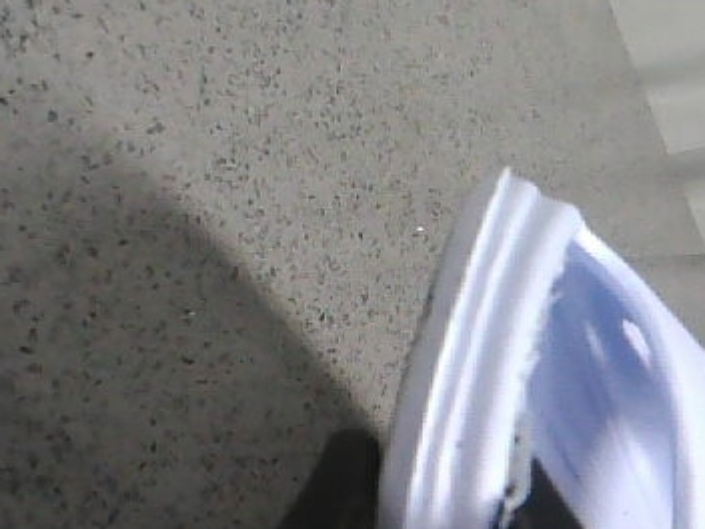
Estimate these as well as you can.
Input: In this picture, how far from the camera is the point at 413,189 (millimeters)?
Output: 359 millimeters
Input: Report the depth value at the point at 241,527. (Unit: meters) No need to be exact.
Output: 0.26 meters
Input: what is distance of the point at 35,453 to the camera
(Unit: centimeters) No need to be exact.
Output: 21 centimeters
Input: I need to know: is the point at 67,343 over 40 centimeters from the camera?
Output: Nope
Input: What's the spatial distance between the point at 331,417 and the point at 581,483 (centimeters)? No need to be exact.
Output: 15 centimeters
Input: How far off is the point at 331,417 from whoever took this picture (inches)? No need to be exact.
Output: 12 inches
